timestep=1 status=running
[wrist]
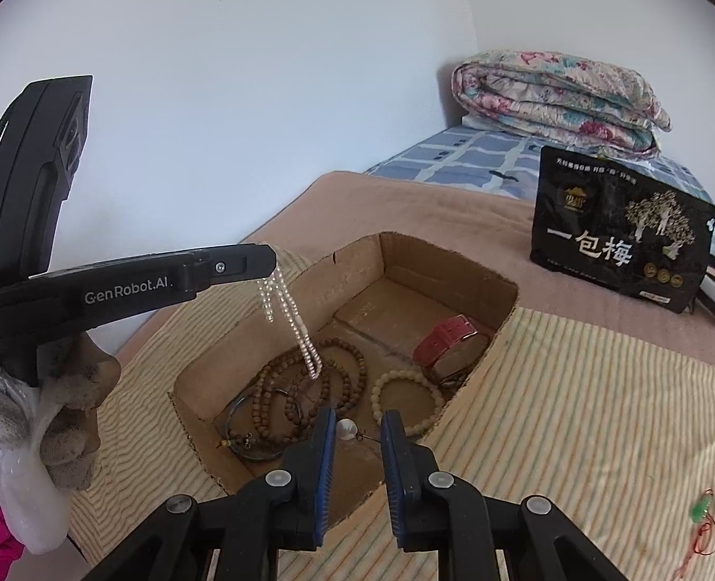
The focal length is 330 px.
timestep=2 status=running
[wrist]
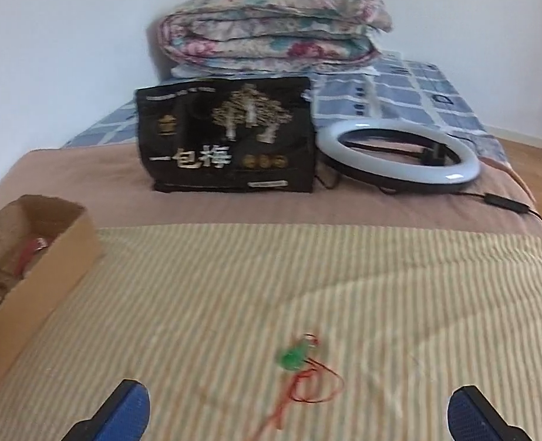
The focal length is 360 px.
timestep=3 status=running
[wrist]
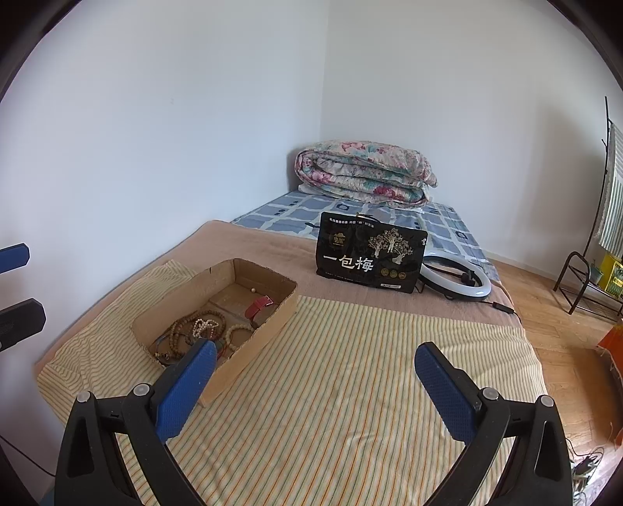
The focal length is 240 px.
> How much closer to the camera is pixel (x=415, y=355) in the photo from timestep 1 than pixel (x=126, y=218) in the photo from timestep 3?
8.7 inches
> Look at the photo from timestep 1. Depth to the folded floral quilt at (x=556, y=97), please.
29.5 inches
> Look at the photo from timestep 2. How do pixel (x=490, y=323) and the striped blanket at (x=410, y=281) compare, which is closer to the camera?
Pixel (x=490, y=323)
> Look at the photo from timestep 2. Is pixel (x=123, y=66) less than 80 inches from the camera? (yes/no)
Yes
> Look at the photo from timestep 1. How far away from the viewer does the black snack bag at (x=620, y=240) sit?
10.9 inches
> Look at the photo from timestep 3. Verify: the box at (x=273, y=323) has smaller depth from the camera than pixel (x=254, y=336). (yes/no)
No
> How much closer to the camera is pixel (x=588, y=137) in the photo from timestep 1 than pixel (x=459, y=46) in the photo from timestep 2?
21.6 inches
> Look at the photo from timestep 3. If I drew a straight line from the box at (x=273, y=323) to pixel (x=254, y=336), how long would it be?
2.0 inches
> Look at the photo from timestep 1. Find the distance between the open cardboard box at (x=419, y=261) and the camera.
12.8 inches
